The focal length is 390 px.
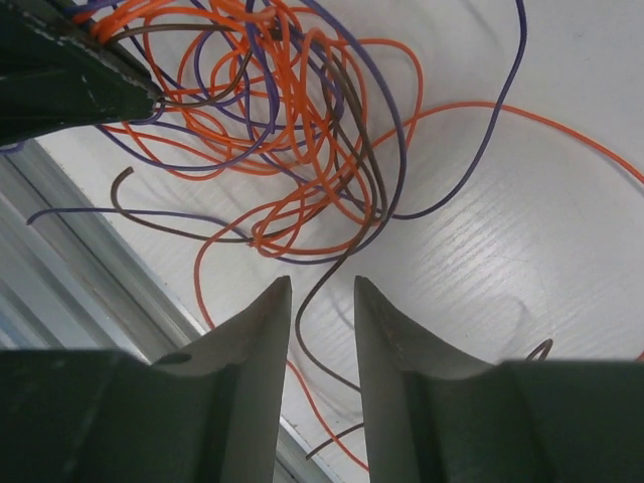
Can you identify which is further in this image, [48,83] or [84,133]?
[84,133]

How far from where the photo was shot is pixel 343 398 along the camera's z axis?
0.203 m

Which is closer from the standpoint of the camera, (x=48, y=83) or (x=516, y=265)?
(x=48, y=83)

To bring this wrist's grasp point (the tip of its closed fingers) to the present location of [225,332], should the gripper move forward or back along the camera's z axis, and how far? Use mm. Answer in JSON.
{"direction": "back", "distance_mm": 55}

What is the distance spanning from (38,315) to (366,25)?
0.762 feet

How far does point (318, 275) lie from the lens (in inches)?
7.50

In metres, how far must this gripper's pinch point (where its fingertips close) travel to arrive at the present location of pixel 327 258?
0.040

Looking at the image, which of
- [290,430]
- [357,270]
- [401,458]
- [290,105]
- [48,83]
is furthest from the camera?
[290,430]

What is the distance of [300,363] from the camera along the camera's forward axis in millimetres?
202

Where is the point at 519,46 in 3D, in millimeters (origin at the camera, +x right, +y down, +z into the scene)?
(77, -76, 158)

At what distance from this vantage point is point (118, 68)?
124 millimetres

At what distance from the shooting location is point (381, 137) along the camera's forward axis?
0.173m

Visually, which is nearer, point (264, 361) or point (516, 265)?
point (264, 361)

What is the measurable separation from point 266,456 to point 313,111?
0.133 meters

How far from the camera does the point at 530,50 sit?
158mm

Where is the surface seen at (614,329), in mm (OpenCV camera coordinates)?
(128, 41, 174)

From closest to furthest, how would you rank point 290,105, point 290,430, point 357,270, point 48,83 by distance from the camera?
point 48,83, point 290,105, point 357,270, point 290,430

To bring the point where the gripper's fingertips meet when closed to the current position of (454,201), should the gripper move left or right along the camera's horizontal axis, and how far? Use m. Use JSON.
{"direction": "right", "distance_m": 0.058}

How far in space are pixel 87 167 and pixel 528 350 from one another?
232mm

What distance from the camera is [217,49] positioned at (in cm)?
17.7

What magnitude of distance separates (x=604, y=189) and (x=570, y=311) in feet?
0.179

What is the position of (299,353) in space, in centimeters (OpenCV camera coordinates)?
(-1.3, 5.9, 20.1)

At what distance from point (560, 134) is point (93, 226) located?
226 mm

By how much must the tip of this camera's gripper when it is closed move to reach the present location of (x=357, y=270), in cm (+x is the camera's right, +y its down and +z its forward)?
(1.7, -0.2, 3.8)

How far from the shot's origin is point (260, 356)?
0.264ft

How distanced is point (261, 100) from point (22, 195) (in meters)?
0.144

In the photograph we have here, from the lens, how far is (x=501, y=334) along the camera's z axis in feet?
0.600
